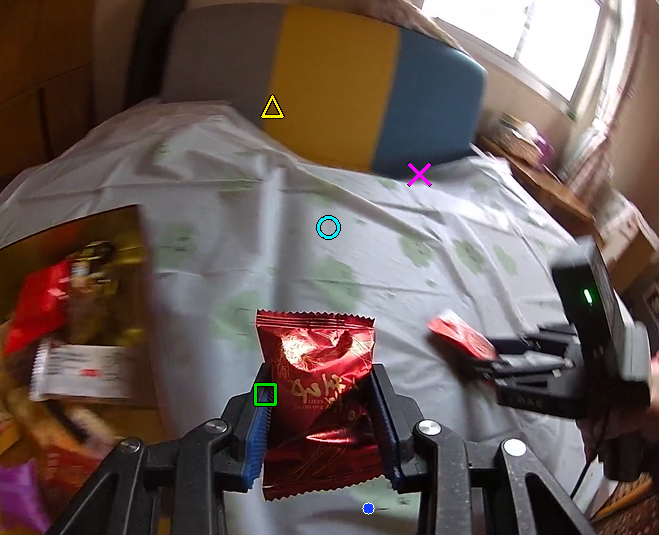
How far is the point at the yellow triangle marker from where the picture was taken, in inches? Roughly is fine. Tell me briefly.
The camera is 33 inches from the point at the yellow triangle marker.
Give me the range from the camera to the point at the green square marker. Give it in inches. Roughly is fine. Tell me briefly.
Around 4 inches.
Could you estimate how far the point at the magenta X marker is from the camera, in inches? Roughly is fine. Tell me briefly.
Its depth is about 38 inches.
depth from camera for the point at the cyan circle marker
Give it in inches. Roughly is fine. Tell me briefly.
Roughly 13 inches.
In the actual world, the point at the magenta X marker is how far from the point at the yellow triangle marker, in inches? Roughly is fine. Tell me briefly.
I'd say 21 inches.
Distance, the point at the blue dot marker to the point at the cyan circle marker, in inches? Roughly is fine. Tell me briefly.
The distance is about 11 inches.
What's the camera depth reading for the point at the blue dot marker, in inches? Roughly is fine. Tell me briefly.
I'd say 5 inches.
